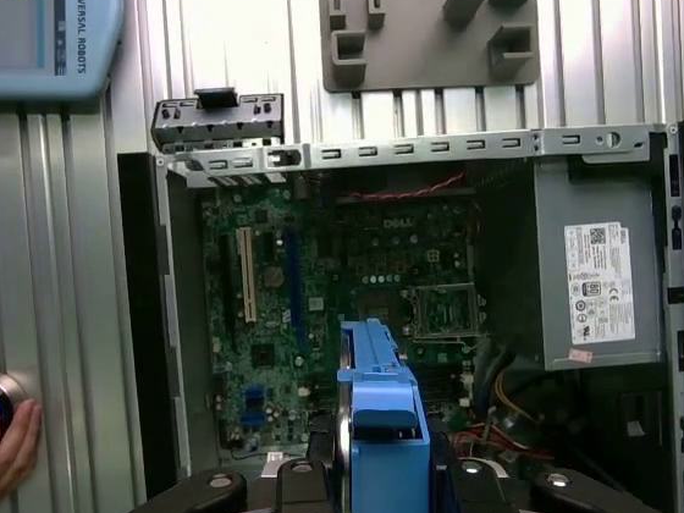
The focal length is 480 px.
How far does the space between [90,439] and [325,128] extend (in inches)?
14.81

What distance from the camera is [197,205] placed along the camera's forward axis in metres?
0.434

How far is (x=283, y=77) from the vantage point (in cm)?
46.1

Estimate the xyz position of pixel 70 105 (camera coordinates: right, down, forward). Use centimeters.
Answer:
(-25.7, -14.3, 45.8)

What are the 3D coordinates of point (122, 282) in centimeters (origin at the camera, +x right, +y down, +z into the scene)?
(-21.0, 2.5, 46.5)

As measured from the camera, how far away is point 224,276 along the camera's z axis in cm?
44.2

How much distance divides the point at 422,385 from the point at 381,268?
0.379 ft

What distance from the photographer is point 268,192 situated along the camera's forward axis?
17.50 inches

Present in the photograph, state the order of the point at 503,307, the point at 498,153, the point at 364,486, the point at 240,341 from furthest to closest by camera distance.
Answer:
the point at 240,341 → the point at 503,307 → the point at 498,153 → the point at 364,486

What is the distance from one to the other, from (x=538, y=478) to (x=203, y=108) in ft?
1.009

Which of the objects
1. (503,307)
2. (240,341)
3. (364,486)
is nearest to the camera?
(364,486)

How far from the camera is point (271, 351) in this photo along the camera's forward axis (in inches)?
17.54

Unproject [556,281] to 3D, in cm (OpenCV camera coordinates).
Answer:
(13.9, 1.6, 30.9)

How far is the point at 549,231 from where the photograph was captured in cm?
30.8

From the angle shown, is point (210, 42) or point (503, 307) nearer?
point (503, 307)

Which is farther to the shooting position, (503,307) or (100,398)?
(100,398)

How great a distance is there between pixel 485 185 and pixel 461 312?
0.119 m

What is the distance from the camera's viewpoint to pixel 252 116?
32.9 cm

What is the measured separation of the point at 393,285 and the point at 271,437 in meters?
0.182

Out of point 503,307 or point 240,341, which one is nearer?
point 503,307

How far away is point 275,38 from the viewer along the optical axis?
0.460 metres

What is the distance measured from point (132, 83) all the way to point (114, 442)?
34.6 cm

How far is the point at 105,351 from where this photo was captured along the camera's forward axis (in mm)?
465
